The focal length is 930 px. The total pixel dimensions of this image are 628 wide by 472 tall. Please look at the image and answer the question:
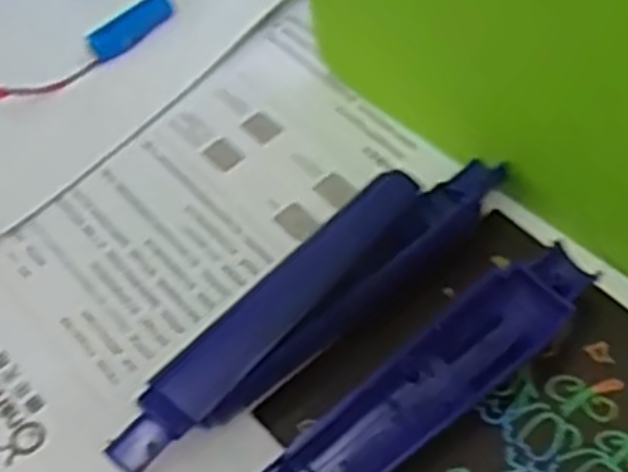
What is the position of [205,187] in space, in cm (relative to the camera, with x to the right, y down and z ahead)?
(-5.1, -2.3, 46.0)

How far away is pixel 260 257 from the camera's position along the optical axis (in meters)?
0.441

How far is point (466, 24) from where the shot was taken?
486 mm

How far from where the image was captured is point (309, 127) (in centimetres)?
46.5

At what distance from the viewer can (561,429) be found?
362mm

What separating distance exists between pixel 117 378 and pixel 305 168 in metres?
0.131

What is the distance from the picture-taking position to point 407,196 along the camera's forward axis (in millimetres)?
414

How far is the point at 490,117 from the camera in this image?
532 mm

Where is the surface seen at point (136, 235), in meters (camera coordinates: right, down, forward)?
(-0.081, 0.000, 0.449)

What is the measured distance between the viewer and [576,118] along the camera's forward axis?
556 mm

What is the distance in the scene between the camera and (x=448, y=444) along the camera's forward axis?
370 mm

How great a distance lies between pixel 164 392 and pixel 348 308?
3.16 inches

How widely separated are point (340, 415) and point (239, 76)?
20.9 centimetres

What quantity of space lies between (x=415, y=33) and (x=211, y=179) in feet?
0.415

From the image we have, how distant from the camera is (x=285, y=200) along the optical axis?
17.96 inches

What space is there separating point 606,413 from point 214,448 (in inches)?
6.38

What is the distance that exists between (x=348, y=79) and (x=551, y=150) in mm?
155

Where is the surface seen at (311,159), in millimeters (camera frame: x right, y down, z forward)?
(-1, -37, 459)
